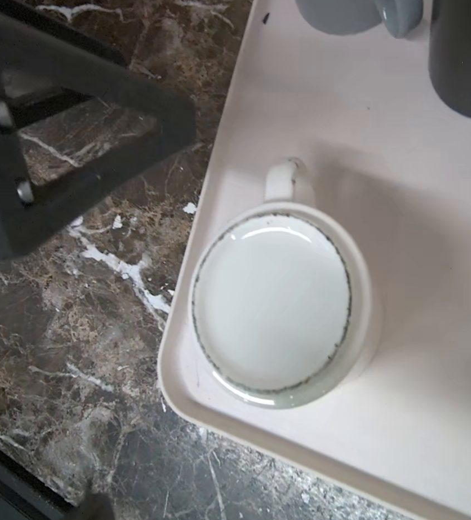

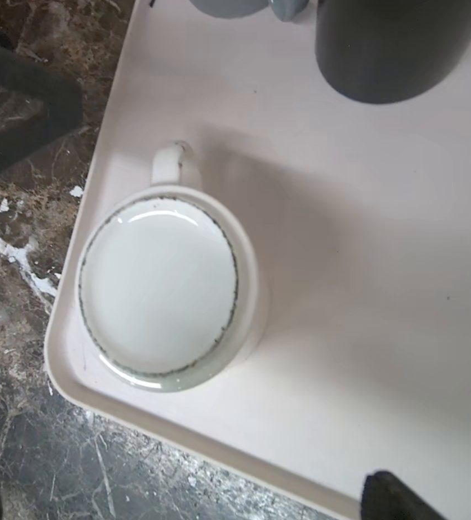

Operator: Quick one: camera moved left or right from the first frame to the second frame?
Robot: Right
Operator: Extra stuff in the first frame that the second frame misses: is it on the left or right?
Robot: Left
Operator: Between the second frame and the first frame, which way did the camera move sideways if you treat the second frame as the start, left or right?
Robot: Left
